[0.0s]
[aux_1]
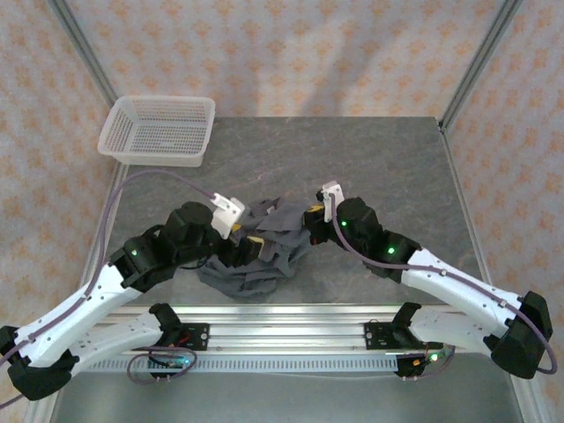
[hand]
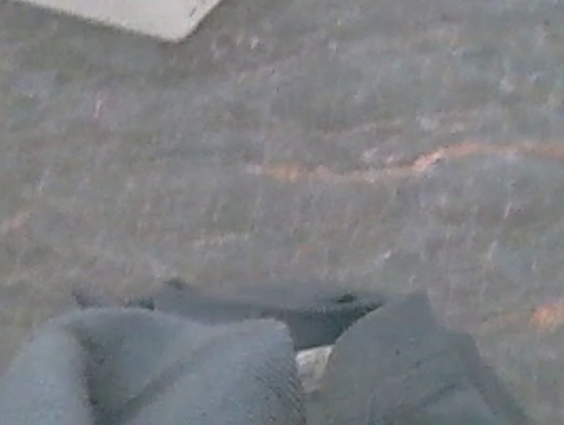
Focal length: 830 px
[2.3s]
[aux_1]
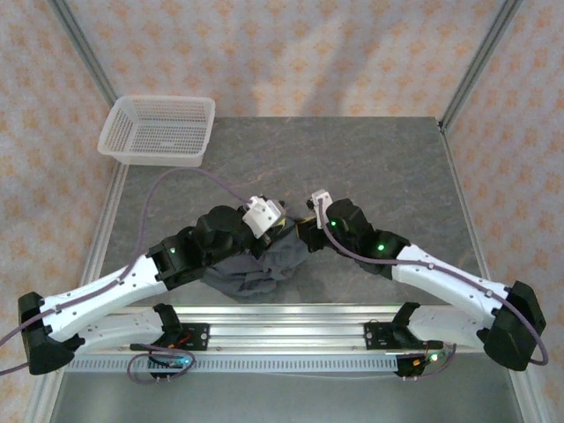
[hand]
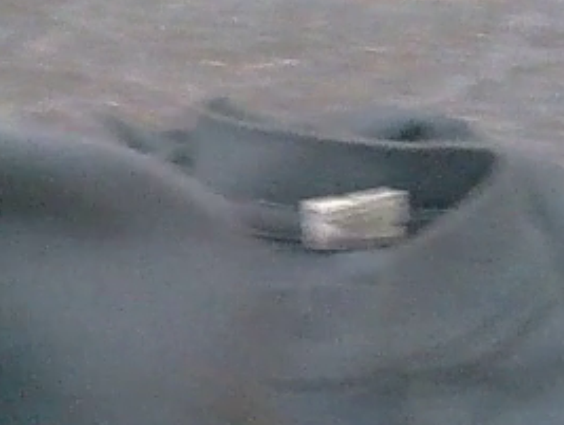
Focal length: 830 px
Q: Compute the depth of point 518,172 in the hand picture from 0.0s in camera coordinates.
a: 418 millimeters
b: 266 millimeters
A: a
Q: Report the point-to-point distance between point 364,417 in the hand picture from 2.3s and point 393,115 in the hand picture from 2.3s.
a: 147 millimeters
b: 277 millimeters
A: a
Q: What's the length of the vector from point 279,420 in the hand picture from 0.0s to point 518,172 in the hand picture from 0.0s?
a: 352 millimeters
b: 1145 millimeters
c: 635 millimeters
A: a
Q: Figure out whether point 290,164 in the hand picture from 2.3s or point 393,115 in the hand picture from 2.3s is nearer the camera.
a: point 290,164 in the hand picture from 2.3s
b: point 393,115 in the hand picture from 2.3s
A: a
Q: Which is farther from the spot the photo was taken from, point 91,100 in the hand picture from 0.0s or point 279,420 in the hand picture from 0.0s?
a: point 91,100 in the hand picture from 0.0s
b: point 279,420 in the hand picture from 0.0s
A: a
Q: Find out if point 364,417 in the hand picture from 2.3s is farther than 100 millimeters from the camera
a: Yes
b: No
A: a
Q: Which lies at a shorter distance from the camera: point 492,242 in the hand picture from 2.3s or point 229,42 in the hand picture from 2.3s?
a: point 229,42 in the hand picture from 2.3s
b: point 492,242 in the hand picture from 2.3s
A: b
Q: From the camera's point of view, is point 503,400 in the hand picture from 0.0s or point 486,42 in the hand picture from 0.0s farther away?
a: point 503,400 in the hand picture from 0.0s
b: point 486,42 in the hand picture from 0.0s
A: b
